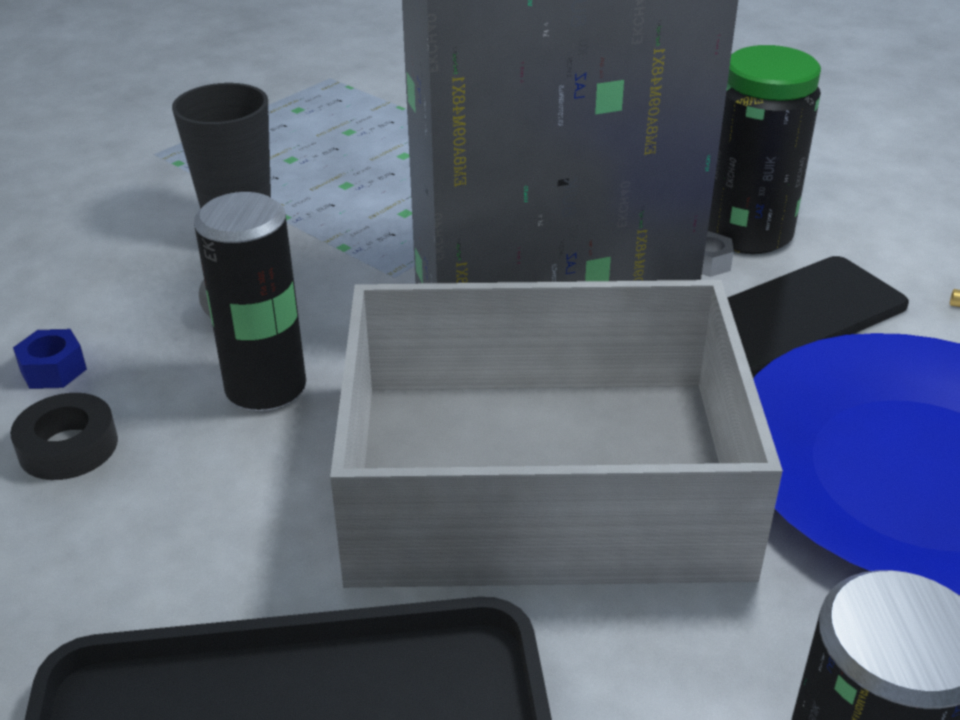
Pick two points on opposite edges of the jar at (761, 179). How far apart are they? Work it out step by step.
Real size ≈ 15.1 cm
Edges: (751, 253), (779, 46)
Size in the image = √((779 − 751)² + (253 − 46)²) = 209 px
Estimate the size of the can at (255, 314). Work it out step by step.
Real size ≈ 13.9 cm
Edges: (235, 193), (271, 410)
Size in the image = √((271 − 235)² + (410 − 193)²) = 220 px
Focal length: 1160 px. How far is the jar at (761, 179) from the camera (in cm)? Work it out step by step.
Distance from the camera = focal length × real size ÷ size in the image = 1160 × 15.1 ÷ 209 = 83.8 cm
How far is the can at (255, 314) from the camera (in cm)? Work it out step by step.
Distance from the camera = focal length × real size ÷ size in the image = 1160 × 13.9 ÷ 220 = 73.3 cm
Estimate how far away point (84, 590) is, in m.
0.622
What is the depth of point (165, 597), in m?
0.618
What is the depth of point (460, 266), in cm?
73.9
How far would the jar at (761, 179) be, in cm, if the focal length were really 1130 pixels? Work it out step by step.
Distance from the camera = focal length × real size ÷ size in the image = 1130 × 15.1 ÷ 209 = 81.6 cm
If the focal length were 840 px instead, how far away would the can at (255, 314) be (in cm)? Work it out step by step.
Distance from the camera = focal length × real size ÷ size in the image = 840 × 13.9 ÷ 220 = 53.1 cm
